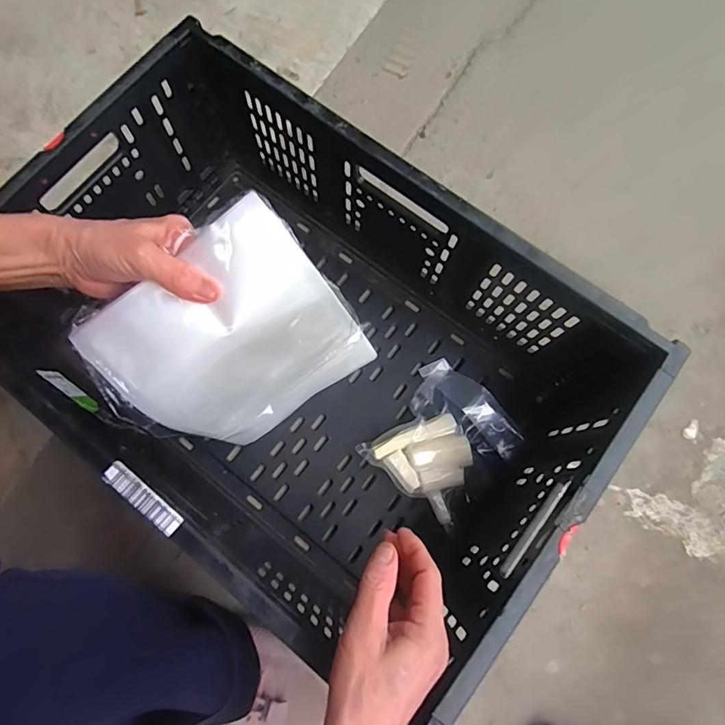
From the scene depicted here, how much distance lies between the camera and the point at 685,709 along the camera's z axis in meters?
0.581

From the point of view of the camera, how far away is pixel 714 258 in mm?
706

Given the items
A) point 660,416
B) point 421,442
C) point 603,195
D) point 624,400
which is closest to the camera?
point 624,400

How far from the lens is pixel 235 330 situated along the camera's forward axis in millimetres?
347

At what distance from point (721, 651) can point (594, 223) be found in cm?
57.3

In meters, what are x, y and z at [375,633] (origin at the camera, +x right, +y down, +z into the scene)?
(0.007, 0.165, 0.292)

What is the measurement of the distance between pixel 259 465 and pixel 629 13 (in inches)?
36.12

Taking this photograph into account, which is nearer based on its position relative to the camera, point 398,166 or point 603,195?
point 398,166

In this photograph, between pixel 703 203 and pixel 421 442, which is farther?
pixel 703 203

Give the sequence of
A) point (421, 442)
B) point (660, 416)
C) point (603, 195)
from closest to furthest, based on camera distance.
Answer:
point (421, 442) → point (660, 416) → point (603, 195)

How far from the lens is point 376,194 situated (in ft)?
1.710

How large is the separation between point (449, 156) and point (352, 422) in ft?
1.399

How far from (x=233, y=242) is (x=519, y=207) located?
1.716ft

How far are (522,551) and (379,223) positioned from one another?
1.435 feet

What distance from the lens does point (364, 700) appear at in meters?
0.272

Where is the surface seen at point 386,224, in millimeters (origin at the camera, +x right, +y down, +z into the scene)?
(32, -188, 651)

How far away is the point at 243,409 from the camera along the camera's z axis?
0.429 meters

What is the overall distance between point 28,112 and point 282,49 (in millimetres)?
410

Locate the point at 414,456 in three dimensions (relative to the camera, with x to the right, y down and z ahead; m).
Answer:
(0.060, 0.111, 0.568)

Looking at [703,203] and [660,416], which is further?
[703,203]

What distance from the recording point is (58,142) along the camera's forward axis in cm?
44.4

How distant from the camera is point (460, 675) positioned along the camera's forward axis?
360mm

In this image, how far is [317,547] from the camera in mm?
582
